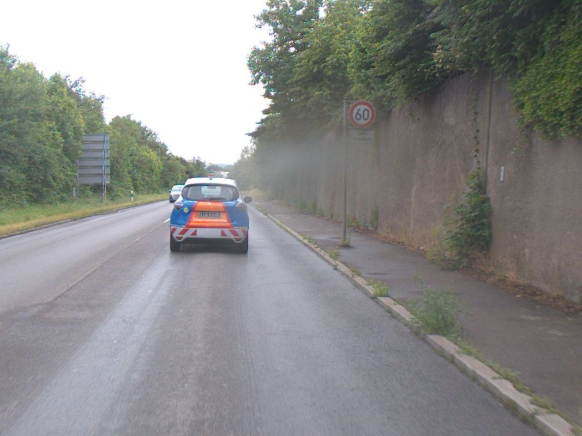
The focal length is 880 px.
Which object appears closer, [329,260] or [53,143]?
[329,260]

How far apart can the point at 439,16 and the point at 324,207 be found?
2194 cm

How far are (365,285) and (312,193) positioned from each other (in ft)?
102

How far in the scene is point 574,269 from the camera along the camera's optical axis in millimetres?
11114

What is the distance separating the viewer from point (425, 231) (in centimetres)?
1890

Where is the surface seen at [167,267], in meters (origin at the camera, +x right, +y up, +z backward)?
(-2.17, -0.84, -15.38)

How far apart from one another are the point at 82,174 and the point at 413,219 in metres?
44.6

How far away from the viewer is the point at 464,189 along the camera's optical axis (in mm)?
16178

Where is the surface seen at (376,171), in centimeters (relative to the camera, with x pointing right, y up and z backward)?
(248, 128, -2580)

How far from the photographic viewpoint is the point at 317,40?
41070 millimetres

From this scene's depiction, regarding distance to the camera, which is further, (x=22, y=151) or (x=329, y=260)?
(x=22, y=151)

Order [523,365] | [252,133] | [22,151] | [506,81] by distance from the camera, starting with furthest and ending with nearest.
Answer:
1. [252,133]
2. [22,151]
3. [506,81]
4. [523,365]

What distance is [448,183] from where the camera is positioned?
1746 centimetres

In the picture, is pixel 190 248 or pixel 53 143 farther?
pixel 53 143

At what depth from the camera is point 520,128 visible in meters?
13.3

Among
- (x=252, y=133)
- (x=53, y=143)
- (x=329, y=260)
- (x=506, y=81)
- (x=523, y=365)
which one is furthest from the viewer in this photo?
(x=252, y=133)

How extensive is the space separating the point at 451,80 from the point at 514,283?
615 centimetres

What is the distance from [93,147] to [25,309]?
5240cm

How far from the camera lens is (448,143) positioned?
58.0 ft

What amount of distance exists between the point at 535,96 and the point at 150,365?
6.98 m

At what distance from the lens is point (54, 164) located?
163 ft

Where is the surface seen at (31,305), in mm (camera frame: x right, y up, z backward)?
(-3129, -1008, -10529)

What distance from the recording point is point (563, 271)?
11.3 metres
